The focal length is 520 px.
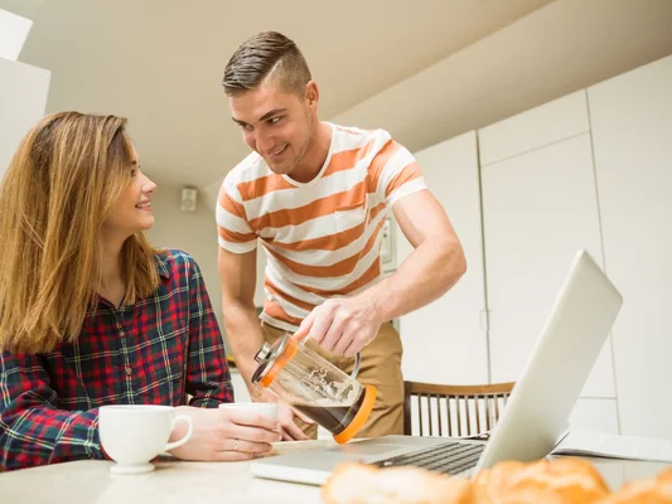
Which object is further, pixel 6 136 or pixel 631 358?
pixel 631 358

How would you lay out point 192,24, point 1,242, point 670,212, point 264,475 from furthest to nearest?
point 192,24
point 670,212
point 1,242
point 264,475

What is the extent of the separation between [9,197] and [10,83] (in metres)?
0.69

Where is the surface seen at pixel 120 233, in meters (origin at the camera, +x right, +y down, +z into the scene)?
(-0.41, -0.04, 1.01)

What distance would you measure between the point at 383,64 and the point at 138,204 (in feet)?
5.78

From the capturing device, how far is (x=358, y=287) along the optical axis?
1.35 m

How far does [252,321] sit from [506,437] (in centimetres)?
96

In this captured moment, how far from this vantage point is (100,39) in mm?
2311

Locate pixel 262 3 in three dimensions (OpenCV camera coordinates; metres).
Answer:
(-0.29, -0.98, 2.07)

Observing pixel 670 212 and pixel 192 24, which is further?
pixel 192 24

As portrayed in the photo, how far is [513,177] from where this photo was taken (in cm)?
232

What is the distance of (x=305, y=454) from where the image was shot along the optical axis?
1.95ft

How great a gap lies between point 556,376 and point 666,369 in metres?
1.56

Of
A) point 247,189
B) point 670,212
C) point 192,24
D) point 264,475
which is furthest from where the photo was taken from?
point 192,24

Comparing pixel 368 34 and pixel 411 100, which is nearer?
pixel 368 34

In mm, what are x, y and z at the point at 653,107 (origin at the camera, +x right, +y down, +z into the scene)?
(1136, -516, 1861)

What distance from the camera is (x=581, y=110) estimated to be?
2.09 metres

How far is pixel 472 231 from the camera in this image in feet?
8.03

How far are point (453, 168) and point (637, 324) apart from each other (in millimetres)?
1120

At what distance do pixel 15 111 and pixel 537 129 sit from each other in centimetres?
191

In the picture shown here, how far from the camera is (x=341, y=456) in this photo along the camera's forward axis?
0.60m

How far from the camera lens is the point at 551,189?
2.17 meters

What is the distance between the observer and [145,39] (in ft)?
7.54
